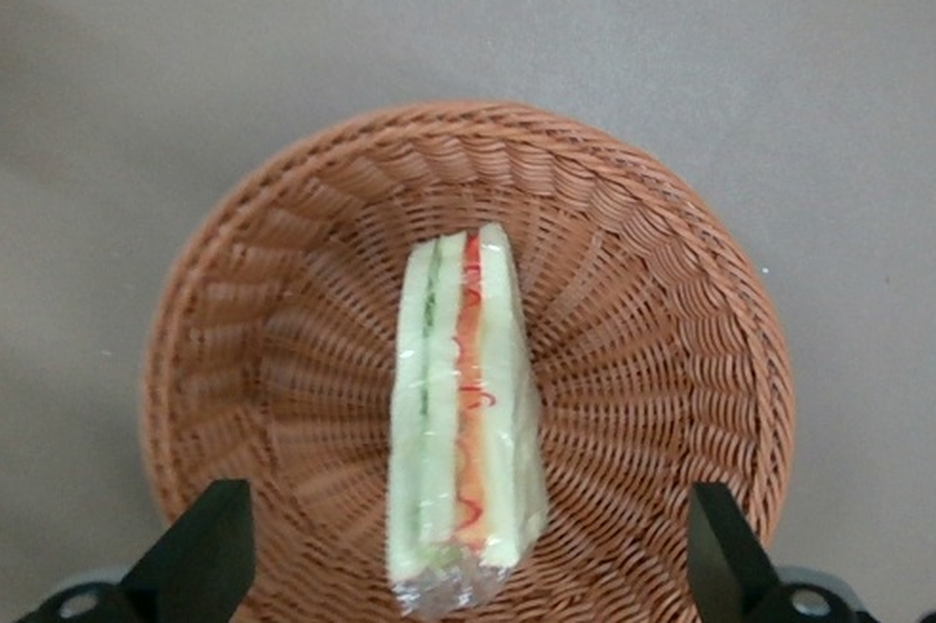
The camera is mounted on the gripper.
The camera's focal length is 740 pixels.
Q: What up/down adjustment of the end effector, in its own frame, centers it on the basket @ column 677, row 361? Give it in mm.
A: 34mm down
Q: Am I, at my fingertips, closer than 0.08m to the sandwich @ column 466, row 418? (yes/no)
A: no
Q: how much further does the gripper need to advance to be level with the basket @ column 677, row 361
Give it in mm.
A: 201mm
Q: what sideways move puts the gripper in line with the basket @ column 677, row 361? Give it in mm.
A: 86mm to the right
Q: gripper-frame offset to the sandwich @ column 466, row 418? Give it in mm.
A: 12mm to the left, 29mm down, 116mm forward
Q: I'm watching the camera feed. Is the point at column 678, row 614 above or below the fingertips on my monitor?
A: below
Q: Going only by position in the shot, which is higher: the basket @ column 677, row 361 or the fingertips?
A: the basket @ column 677, row 361
